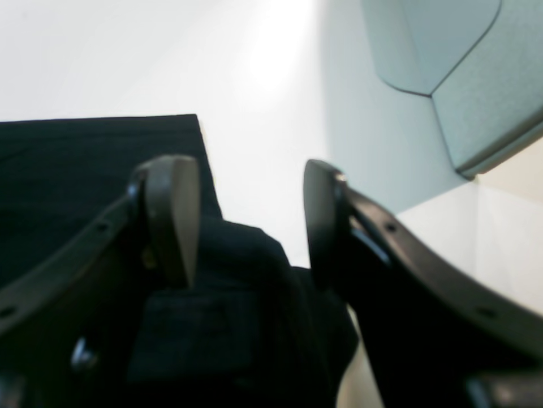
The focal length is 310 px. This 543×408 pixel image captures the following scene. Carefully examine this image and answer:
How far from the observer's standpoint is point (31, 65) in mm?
228

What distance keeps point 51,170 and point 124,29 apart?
15.9 cm

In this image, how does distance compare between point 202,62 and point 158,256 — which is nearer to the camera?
point 158,256

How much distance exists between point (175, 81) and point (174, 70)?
0.014 m

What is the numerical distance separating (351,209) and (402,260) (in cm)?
2.2

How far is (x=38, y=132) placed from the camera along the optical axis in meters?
0.204

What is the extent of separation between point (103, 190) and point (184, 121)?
0.084 metres

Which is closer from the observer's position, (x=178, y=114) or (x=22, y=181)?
(x=22, y=181)

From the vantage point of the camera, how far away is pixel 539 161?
352 mm

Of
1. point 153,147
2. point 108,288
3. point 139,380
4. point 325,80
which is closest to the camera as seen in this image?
point 108,288

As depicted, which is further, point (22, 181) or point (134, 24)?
point (134, 24)

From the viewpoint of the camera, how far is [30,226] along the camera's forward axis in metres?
0.175

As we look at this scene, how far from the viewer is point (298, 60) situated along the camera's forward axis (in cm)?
32.2

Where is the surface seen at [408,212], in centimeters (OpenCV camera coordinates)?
(11.3, 0.7, 26.5)

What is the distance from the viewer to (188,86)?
0.262m

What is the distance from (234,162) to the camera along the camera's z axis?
23.9cm

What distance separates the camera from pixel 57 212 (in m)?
0.182

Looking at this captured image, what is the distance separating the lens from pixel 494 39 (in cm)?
27.7

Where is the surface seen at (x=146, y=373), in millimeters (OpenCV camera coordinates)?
(-65, 88, 156)

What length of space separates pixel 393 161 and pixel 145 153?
21.4cm

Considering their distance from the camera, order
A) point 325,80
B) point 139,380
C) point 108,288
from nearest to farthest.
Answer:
point 108,288 < point 139,380 < point 325,80

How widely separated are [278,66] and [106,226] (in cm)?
27.5

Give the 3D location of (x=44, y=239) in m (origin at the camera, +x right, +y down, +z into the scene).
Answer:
(-0.135, 0.021, 0.174)
